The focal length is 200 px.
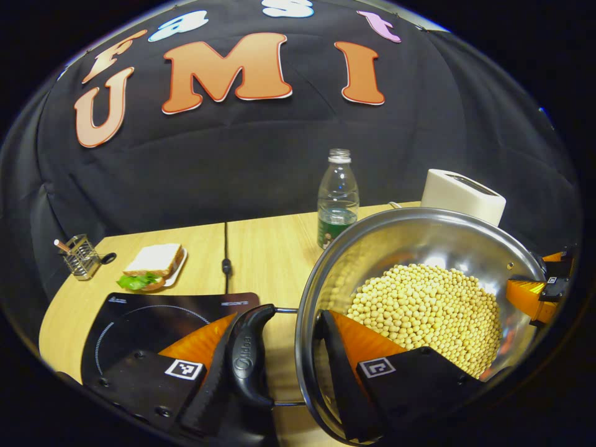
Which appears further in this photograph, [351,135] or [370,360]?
[351,135]

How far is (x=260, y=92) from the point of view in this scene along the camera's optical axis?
1.356 feet

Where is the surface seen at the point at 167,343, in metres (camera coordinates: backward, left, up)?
(-0.155, 0.149, -0.164)

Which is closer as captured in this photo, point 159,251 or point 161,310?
point 161,310

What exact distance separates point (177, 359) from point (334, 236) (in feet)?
0.904

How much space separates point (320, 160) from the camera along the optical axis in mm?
559

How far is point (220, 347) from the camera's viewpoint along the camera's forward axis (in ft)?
0.261

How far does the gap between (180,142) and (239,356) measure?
1.908 feet

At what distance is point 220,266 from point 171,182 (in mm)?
358

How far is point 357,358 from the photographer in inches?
2.87

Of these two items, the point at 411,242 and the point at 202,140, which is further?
the point at 202,140

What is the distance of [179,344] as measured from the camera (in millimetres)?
76

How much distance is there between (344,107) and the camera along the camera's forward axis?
467mm

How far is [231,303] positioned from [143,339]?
0.461 feet

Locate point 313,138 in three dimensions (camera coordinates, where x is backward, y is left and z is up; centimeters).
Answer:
(-51.8, -5.0, 27.3)

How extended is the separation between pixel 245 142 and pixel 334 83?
0.329m

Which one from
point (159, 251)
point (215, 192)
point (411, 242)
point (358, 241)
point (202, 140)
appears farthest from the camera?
point (215, 192)

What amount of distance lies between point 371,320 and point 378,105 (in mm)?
621

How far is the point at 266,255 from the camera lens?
0.398m

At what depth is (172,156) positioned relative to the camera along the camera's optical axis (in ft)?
1.506

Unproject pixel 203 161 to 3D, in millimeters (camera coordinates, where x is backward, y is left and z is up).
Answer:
(-495, 264, 202)

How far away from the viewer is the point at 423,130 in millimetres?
503

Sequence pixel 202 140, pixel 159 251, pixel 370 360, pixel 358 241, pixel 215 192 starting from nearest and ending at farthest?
pixel 370 360 → pixel 358 241 → pixel 159 251 → pixel 202 140 → pixel 215 192
